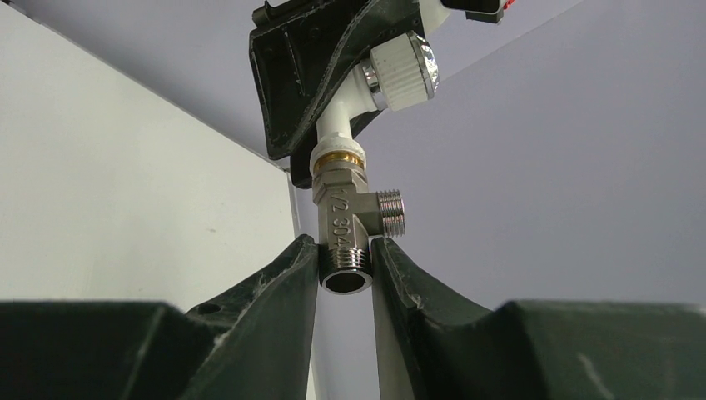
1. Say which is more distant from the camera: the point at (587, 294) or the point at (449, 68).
the point at (449, 68)
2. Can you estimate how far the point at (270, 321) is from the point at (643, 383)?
approximately 52 millimetres
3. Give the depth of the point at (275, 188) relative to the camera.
approximately 966 millimetres
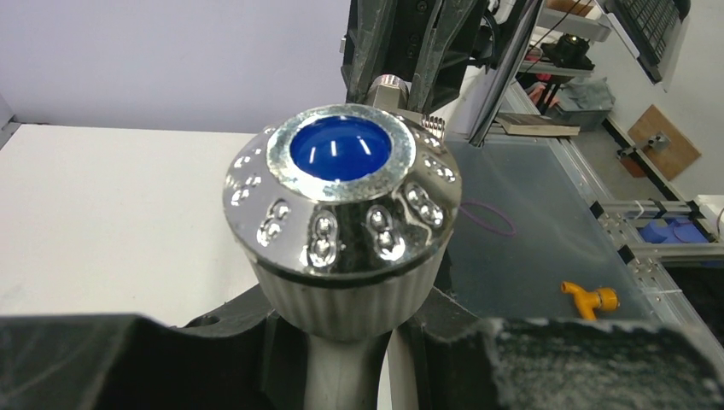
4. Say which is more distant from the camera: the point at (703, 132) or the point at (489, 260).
the point at (703, 132)
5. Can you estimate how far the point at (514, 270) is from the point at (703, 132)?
approximately 2158 millimetres
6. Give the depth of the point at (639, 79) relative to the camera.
approximately 2361 millimetres
